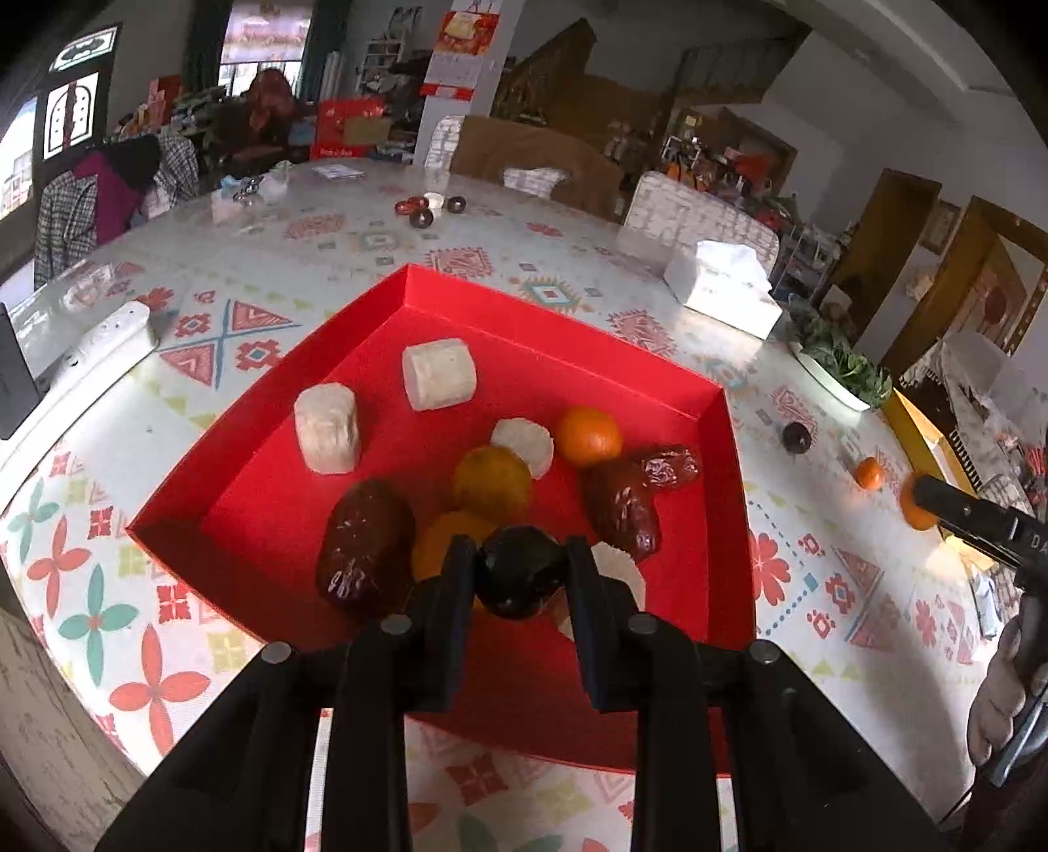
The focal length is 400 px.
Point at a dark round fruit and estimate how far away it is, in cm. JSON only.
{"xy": [522, 566], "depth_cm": 10.5}
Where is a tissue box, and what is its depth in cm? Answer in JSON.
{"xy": [700, 288], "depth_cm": 40.6}
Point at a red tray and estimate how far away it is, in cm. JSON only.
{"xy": [234, 522], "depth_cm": 13.4}
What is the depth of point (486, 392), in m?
0.228
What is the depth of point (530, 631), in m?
0.143
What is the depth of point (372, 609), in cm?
12.3
